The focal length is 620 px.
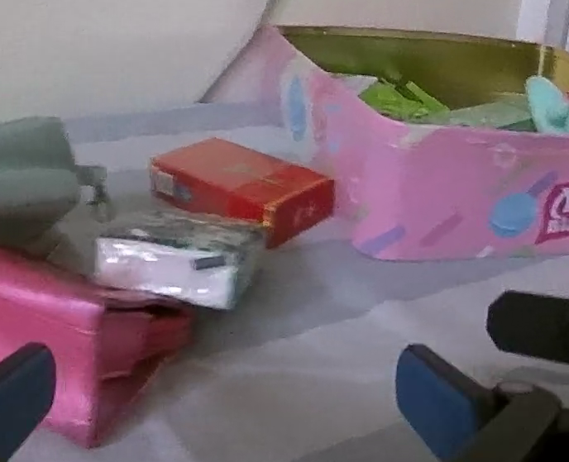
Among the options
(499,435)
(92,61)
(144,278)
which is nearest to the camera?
(499,435)

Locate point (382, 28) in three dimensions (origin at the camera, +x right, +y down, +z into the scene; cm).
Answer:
(9.6, -19.2, 56.0)

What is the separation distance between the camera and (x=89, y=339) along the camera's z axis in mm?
171

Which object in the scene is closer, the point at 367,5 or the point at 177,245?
the point at 177,245

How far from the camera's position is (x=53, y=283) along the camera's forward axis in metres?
0.177

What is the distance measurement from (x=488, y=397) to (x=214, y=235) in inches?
5.84

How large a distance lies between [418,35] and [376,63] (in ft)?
0.170

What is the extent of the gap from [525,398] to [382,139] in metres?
0.199

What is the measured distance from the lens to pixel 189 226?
24.0 centimetres

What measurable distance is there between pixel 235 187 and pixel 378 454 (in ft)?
0.528

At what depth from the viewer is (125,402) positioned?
7.81 inches

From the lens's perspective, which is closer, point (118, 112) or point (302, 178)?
point (302, 178)

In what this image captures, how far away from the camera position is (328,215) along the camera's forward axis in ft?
1.098

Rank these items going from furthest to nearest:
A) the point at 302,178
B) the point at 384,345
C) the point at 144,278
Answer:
the point at 302,178 → the point at 384,345 → the point at 144,278

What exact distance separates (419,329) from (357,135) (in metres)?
0.102

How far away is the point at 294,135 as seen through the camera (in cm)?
44.2

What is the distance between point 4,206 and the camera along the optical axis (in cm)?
21.6

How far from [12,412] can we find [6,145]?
0.475ft

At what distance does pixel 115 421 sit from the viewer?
7.54 inches

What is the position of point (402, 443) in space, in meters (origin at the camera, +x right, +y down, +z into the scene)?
(0.040, 0.071, 0.196)

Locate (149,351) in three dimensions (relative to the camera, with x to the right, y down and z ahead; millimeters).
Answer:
(-47, 42, 209)

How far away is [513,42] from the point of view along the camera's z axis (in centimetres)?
58.9
